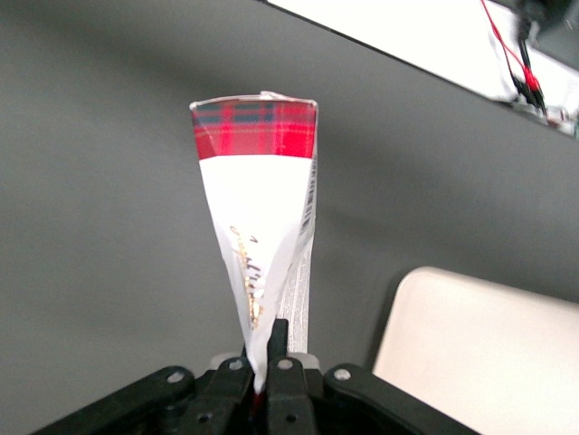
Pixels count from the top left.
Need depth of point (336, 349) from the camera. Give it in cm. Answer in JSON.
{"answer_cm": 43.8}

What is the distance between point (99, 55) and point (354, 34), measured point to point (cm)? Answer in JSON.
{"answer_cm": 30.0}

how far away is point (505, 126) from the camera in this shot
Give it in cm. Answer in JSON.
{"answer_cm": 43.3}

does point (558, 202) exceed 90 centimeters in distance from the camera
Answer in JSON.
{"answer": false}

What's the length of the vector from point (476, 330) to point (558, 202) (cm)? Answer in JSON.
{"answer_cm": 19.2}

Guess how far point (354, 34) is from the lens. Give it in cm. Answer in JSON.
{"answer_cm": 41.9}

